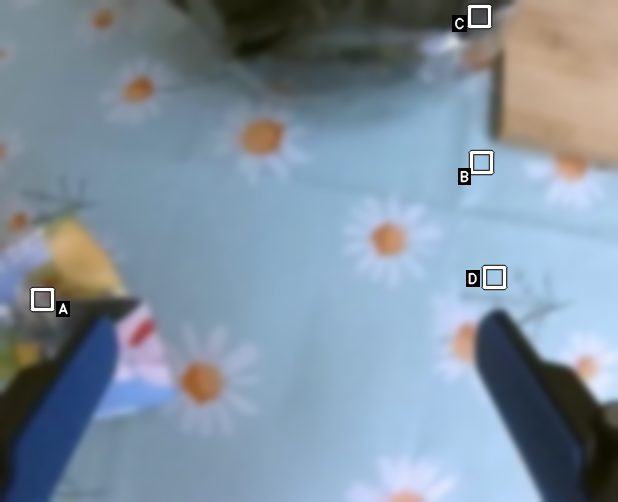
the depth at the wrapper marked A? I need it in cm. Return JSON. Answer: {"value_cm": 21.2}
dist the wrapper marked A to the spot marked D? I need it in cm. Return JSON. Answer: {"value_cm": 24.4}
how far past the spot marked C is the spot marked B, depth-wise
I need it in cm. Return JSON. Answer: {"value_cm": 9.2}
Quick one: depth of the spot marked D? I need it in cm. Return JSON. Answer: {"value_cm": 26.1}
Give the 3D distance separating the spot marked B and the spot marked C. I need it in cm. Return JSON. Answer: {"value_cm": 10.9}
